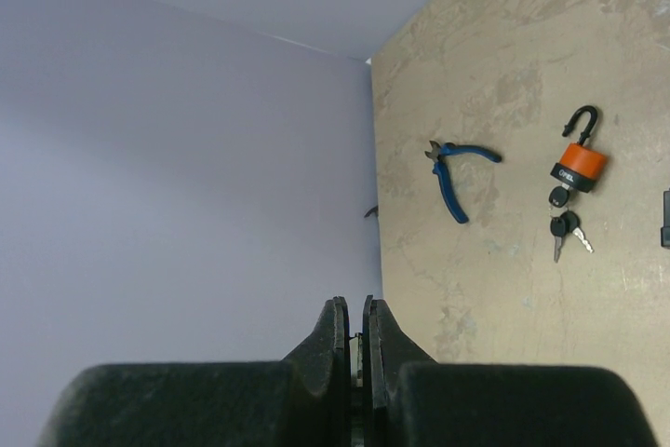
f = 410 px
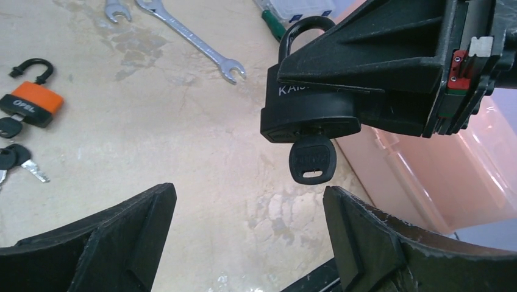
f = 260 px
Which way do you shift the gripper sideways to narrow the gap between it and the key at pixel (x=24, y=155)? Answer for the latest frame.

Left.

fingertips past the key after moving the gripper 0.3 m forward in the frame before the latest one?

Yes.

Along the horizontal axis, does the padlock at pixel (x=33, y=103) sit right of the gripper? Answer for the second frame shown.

No.

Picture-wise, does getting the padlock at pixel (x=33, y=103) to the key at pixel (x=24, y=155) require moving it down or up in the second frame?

Down.

